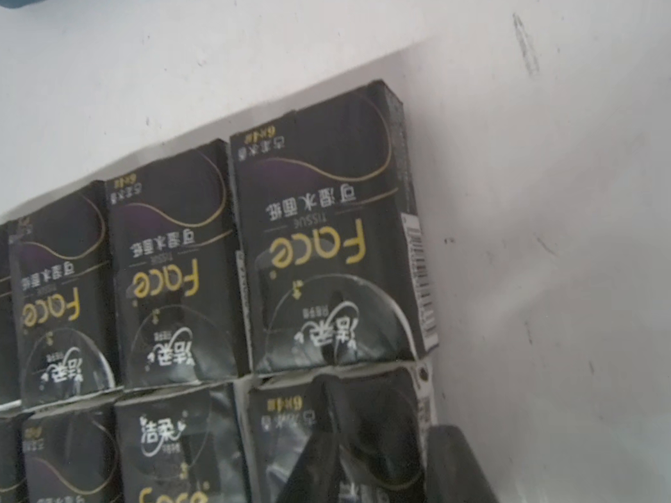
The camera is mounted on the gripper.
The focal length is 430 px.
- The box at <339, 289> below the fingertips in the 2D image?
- no
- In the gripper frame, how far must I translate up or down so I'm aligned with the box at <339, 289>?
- up: 2.4 centimetres
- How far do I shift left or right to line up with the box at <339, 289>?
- left: 0.6 centimetres
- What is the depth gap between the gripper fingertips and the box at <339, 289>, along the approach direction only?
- approx. 1.9 centimetres
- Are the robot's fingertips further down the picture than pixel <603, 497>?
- no
